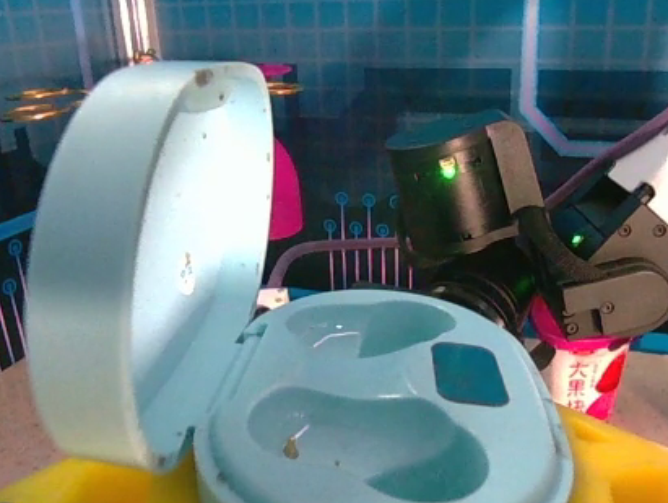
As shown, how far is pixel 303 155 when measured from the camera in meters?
0.82

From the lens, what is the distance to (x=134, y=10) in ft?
2.65

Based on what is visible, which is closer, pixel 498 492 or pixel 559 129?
pixel 498 492

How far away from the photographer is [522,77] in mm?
679

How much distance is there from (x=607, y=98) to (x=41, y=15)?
633mm

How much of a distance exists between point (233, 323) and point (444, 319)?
31 mm

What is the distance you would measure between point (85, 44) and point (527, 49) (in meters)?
0.53

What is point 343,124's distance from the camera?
2.561 ft

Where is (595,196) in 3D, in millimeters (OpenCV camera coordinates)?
(144, -30, 339)

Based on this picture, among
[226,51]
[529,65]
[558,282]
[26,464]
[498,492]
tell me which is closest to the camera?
[498,492]

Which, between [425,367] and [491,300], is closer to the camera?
[425,367]

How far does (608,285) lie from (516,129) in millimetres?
87

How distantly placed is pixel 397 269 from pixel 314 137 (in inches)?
7.89

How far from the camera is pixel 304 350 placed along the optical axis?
8.3cm

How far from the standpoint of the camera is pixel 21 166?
0.72m

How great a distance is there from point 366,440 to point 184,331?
2.8 centimetres

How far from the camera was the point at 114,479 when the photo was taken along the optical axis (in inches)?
2.80

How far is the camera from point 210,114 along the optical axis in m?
0.08

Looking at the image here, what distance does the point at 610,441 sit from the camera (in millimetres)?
74

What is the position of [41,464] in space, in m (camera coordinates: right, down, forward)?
(-0.251, 0.183, 0.571)

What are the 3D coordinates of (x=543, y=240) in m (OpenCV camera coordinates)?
(0.103, -0.006, 0.305)

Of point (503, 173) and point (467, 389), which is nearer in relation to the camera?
point (467, 389)

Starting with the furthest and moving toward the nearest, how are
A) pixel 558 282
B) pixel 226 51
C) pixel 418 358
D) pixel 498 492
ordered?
1. pixel 226 51
2. pixel 558 282
3. pixel 418 358
4. pixel 498 492
